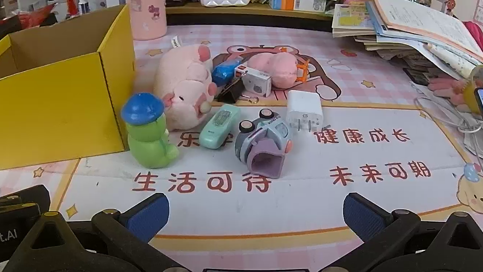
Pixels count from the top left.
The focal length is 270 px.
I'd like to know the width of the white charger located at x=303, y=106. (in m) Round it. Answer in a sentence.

From the image, the width of the white charger located at x=303, y=106 is estimated at 0.04 m.

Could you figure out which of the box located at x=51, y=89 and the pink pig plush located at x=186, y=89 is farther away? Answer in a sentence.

From the camera's viewpoint, the farther of the box located at x=51, y=89 and the pink pig plush located at x=186, y=89 is the pink pig plush.

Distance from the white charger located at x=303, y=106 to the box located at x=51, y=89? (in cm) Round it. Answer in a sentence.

The distance from the box located at x=51, y=89 to the white charger located at x=303, y=106 is 28 cm.

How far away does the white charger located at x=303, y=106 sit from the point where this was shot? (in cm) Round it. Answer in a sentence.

Measured from the camera, the white charger located at x=303, y=106 is 32 cm away.

